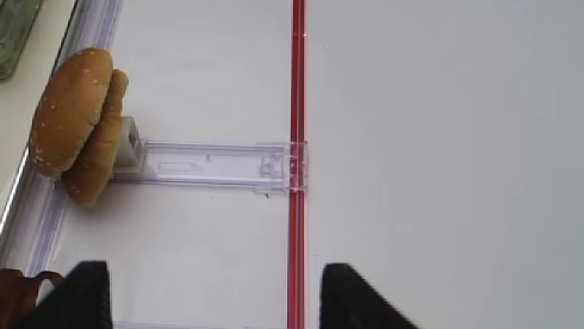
tcp to the red strip @ (297, 241) along the approach axis, how far
In centimeters, please. Use a full sentence. Answer: Projected onto the approach axis, the distance from the fingertips to the red strip @ (297, 241) comes to 18.5 centimetres.
How far is the red strip @ (297, 241) displaced sideways from the gripper fingers in centimeters? Use a full sentence. Answer: The TCP must translate sideways to align with the red strip @ (297, 241), by 4.8 centimetres to the right.
